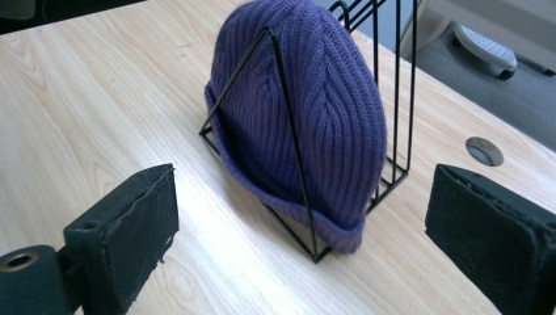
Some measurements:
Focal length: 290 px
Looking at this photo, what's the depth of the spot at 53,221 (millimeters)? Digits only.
256
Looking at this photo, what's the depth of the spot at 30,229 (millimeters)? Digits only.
250
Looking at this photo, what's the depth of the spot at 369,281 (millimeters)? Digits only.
257
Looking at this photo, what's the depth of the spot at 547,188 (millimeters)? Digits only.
348
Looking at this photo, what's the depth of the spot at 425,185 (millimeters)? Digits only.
328
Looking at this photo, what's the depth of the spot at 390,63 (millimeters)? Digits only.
465
